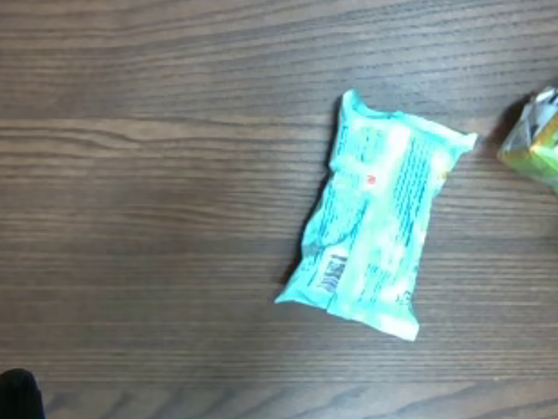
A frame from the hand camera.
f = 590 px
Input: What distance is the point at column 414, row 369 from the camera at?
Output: 35.8 centimetres
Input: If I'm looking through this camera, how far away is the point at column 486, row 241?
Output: 35.0 centimetres
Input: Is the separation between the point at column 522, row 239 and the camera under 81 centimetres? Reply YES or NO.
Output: YES
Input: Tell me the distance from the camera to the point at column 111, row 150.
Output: 35.5 centimetres
